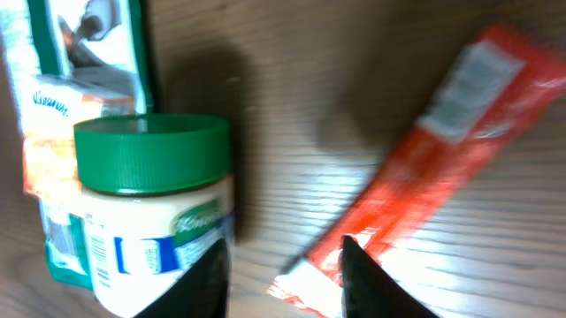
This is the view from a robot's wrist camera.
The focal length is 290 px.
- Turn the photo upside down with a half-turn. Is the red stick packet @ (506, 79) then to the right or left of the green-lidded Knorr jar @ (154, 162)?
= left
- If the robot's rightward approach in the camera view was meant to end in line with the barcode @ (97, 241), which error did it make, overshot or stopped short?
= overshot
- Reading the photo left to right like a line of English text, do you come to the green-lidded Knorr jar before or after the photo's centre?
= before
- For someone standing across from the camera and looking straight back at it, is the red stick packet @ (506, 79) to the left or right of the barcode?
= left
